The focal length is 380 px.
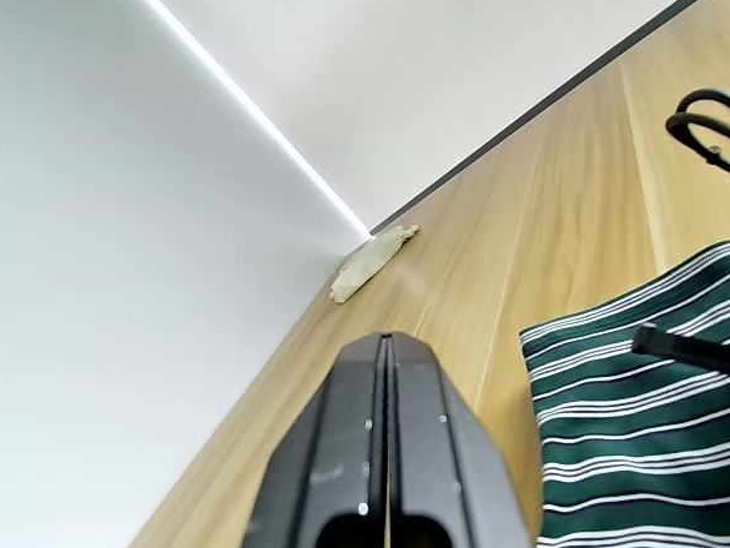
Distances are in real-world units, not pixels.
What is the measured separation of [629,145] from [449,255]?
24.0 cm

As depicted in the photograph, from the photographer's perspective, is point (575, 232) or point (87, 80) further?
point (87, 80)

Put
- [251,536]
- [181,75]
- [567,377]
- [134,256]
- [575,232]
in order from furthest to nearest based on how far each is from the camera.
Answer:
[181,75], [134,256], [575,232], [567,377], [251,536]

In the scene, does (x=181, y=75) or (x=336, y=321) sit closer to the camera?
(x=336, y=321)

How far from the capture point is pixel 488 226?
0.52 meters

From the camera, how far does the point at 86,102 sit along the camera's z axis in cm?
75.0

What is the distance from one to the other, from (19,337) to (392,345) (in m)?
0.66

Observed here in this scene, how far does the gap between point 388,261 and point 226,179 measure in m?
0.42

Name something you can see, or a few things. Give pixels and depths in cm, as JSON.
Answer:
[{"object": "pale beige scrap", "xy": [371, 262], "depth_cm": 73.4}]

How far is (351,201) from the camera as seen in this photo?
1.04 m

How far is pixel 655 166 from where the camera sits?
0.34 metres

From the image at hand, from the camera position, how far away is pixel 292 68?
91.3cm

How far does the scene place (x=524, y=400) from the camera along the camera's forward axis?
243 mm

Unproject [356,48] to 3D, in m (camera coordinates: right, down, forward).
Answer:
(-0.017, -0.479, 0.846)

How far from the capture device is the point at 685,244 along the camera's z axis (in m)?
0.25

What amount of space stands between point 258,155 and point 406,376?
0.95 m

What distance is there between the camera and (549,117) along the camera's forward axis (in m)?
0.70

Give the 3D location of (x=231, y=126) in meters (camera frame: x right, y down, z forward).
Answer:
(-0.309, -0.340, 0.921)
